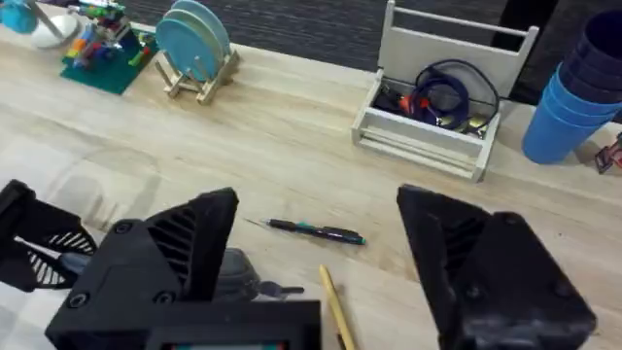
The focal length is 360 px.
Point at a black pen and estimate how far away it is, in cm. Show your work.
Position in the image: (316, 231)
Edge pixels: (266, 221), (365, 239)
Size in the image = sqrt((365 - 266)**2 + (239 - 221)**2) = 101 px
Physical size ~ 13.5 cm
Depth = focal length * physical size / size in the image = 360 * 13.5 / 101 = 48.1 cm
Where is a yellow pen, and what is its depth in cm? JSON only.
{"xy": [334, 306], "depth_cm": 42.4}
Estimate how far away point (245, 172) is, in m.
0.54
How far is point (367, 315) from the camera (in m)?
0.42
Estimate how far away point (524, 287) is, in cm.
10.9
